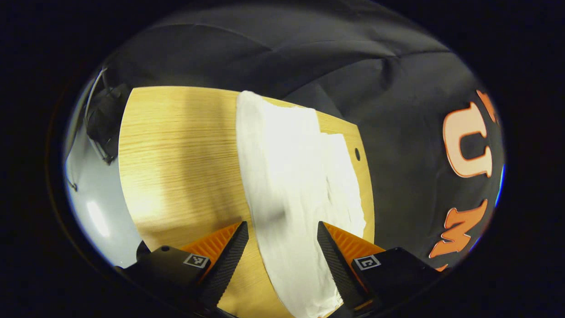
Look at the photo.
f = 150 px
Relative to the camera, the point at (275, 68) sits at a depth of 18.0 inches.
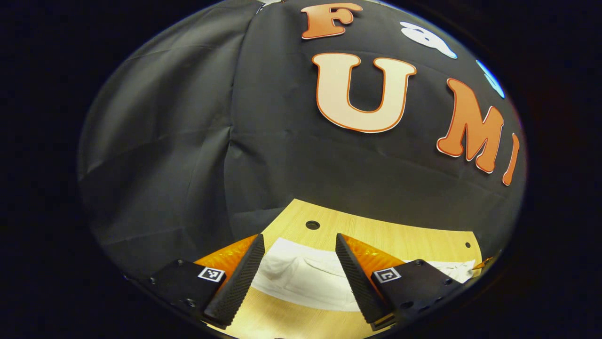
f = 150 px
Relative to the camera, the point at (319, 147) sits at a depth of 21.5 inches.
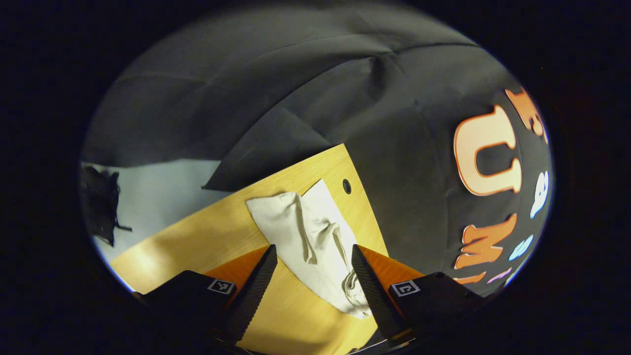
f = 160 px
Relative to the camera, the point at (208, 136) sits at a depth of 17.4 inches.
